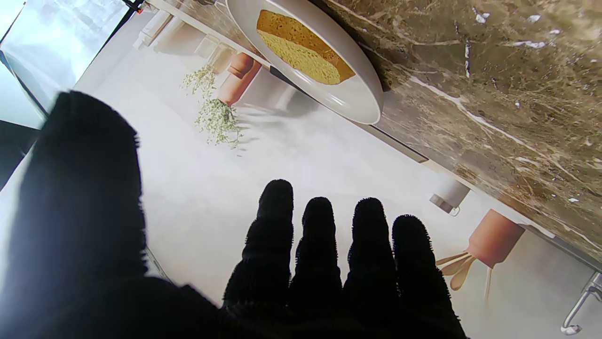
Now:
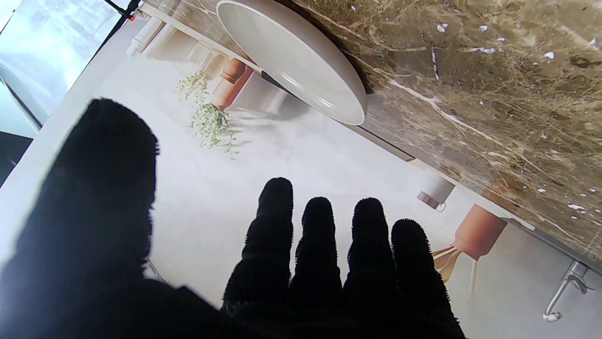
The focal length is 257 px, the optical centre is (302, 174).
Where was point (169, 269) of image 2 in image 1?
[172, 267]
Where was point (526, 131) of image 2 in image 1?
[566, 137]
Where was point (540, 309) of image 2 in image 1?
[557, 322]
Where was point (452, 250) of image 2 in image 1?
[465, 256]
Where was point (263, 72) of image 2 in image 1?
[272, 67]
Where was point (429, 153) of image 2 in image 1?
[446, 155]
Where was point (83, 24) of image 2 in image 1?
[92, 16]
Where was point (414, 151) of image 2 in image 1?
[429, 152]
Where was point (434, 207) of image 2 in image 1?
[448, 211]
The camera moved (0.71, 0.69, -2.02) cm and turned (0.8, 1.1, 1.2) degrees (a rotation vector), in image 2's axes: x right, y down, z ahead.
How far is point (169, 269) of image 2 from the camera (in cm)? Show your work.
Match in image 1: (172, 267)
Lens distortion: small
Without the rotation = (172, 267) rotated by (-0.8, -1.1, -1.2) degrees = (167, 275)
Shift in y = 275 − 269 = 6 px, too small to triangulate
Estimated depth ≈ 71.6 cm
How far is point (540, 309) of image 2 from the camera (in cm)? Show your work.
Match in image 1: (557, 322)
Lens distortion: too large to triangulate
Estimated depth ≈ 49.7 cm
